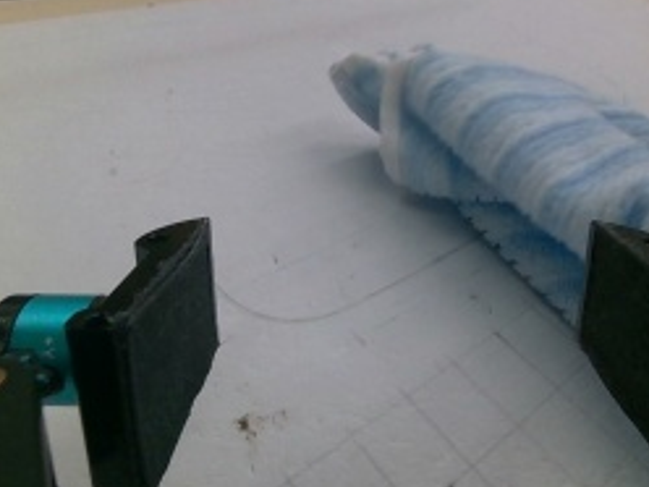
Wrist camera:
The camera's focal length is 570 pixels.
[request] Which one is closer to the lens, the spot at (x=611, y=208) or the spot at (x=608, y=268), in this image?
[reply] the spot at (x=608, y=268)
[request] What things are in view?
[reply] A blue and white cloth on a pale surface marked with thin lines, and two black gripper fingers with a teal part at the left.
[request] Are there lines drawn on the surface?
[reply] Yes, there are thin lines on the surface.
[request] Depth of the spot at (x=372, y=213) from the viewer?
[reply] approximately 21.1 centimetres
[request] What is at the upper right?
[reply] A striped, fuzzy cloth
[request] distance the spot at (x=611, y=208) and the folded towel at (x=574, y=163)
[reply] approximately 1.8 centimetres
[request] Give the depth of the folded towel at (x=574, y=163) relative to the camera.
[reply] approximately 17.9 centimetres
